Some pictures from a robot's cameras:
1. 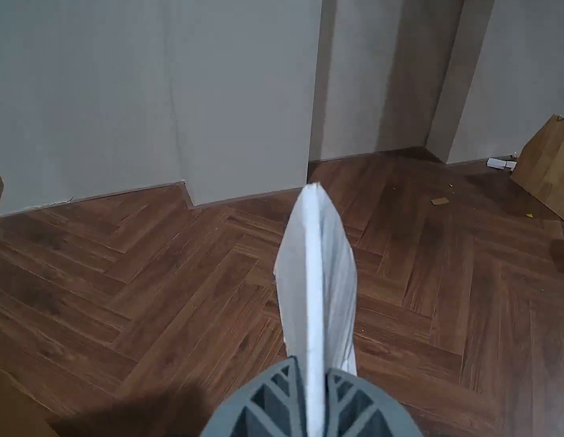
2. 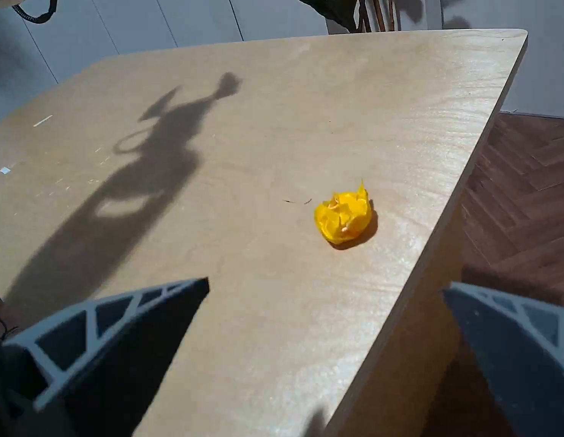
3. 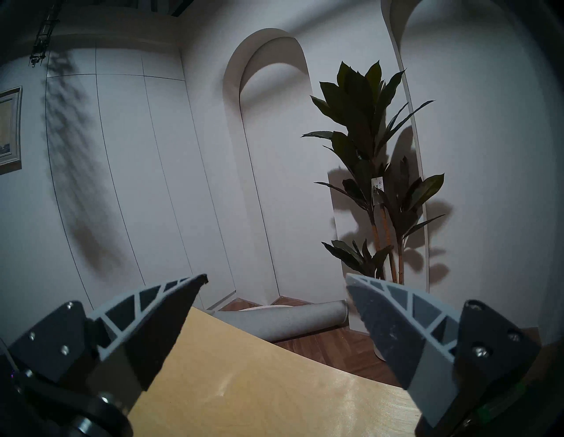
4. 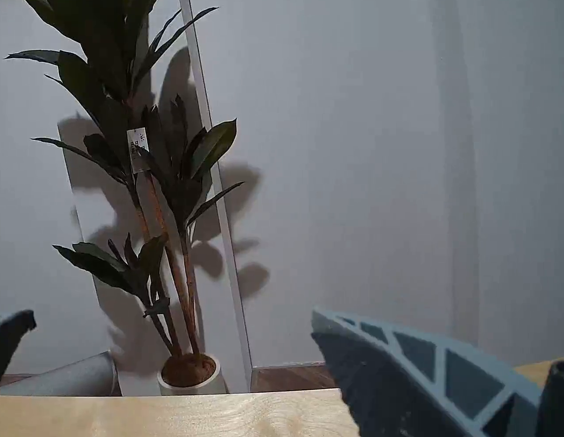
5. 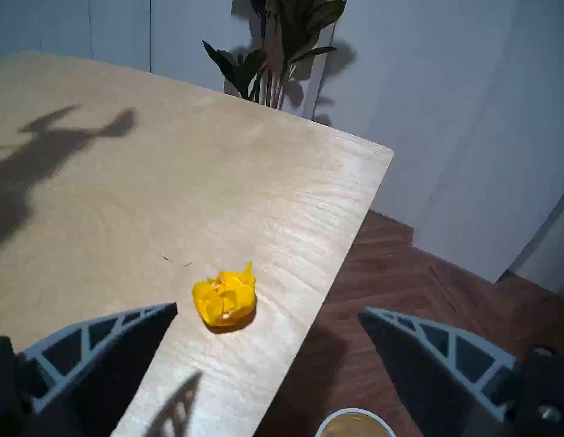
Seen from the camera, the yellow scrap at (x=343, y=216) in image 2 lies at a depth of 233mm.
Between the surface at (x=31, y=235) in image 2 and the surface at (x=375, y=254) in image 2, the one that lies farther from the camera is the surface at (x=31, y=235) in image 2.
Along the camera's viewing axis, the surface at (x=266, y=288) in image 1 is 1224mm out.
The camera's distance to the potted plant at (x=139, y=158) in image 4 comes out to 1174mm.
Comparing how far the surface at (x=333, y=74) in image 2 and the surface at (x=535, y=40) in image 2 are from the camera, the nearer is the surface at (x=333, y=74) in image 2.
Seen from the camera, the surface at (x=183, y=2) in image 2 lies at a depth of 2109mm.
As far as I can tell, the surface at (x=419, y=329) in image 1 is 1097mm from the camera.
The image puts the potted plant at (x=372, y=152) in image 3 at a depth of 948mm.
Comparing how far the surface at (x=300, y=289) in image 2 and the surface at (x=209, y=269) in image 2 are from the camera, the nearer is the surface at (x=300, y=289) in image 2.
